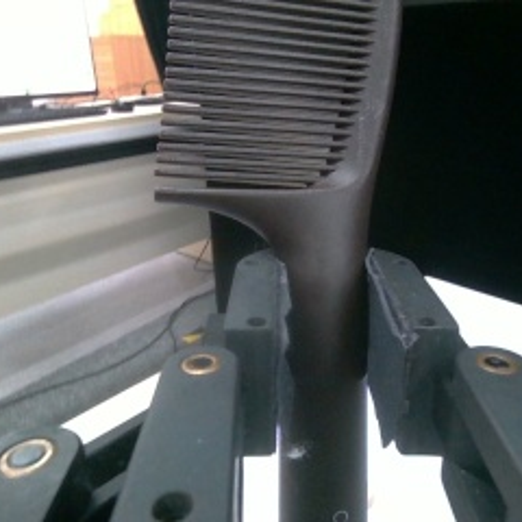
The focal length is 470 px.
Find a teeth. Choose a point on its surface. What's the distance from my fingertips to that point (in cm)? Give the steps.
Where the fingertips would meet: at (316, 292), depth ≈ 11.4 cm
Teeth: at (268, 57), depth ≈ 9.0 cm
Ahead = object depth - fingertip depth = 9.0 - 11.4 = -2.4 cm
Right of the fingertips ≈ -1.1 cm
Down from the fingertips ≈ -4.6 cm
Total distance = √(ahead² + right² + down²) = √((-2.4)² + (-1.1)² + (-4.6)²) = 5.3 cm
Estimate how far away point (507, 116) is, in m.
0.64
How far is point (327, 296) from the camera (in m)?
0.09
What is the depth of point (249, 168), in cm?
8.9
